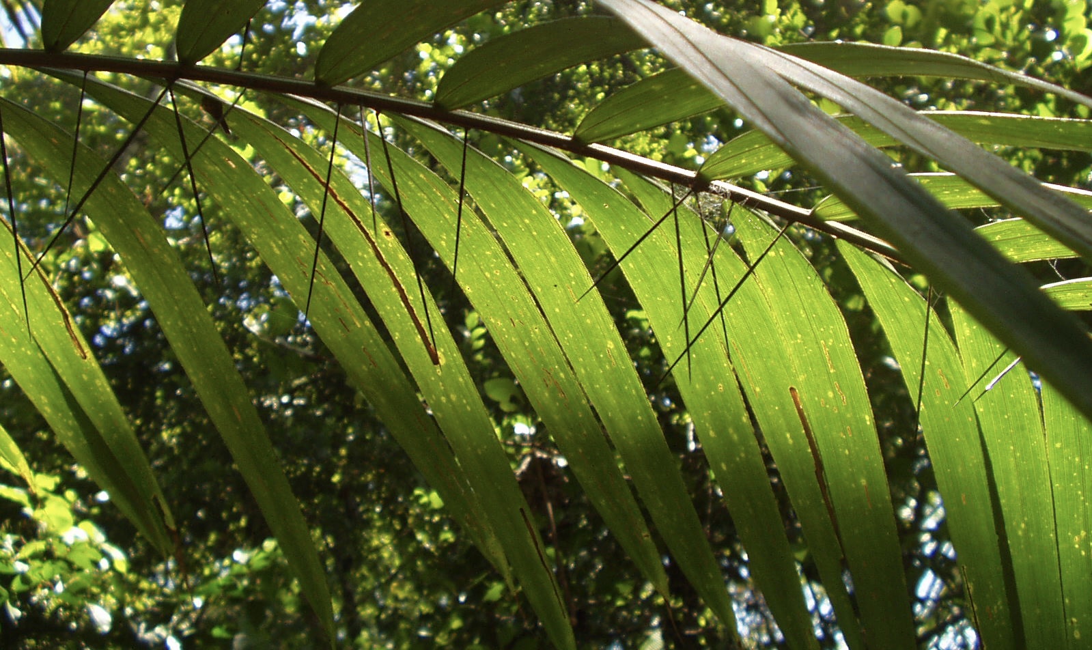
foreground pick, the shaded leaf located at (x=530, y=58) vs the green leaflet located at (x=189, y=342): The shaded leaf.
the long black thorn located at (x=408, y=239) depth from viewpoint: 18.7 inches.
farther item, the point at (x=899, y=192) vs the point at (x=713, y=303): The point at (x=713, y=303).
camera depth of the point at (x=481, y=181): 20.8 inches.
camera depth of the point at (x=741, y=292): 21.1 inches.
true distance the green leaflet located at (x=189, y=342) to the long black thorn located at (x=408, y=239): 6.0 inches.
